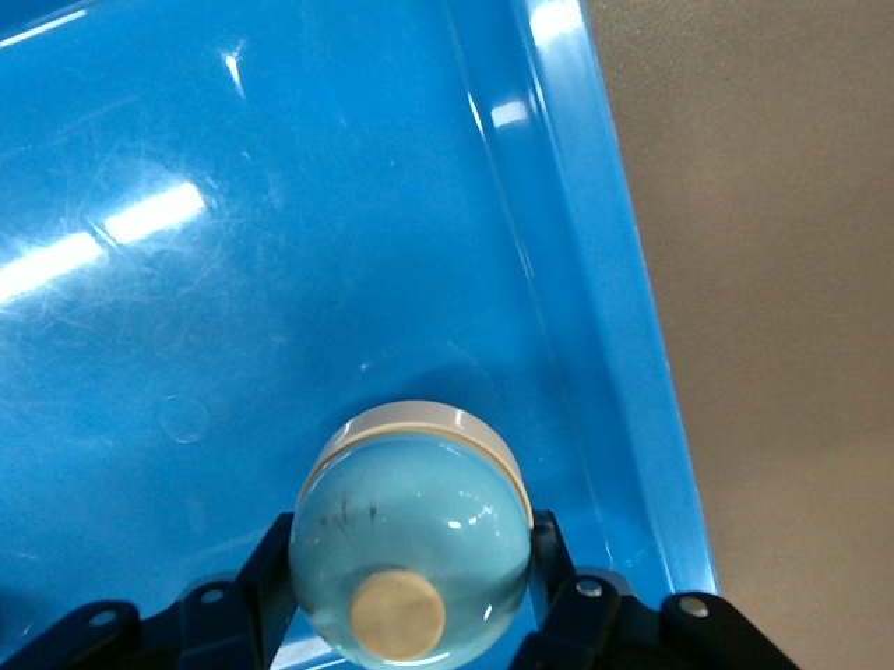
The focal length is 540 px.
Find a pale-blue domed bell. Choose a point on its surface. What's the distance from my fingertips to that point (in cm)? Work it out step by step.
Where the fingertips would meet: pixel (414, 533), depth ~ 16.4 cm
Pale-blue domed bell: pixel (414, 538), depth ~ 11.3 cm
Ahead = object depth - fingertip depth = 11.3 - 16.4 = -5.1 cm
Right of the fingertips ~ 0.3 cm
Down from the fingertips ~ -1.8 cm
Straight-line distance = sqrt(ahead**2 + right**2 + down**2) = sqrt((-5.1)**2 + 0.3**2 + (-1.8)**2) = 5.4 cm
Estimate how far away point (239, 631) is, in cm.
9.6
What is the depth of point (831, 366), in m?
0.171
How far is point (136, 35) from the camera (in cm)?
13.5
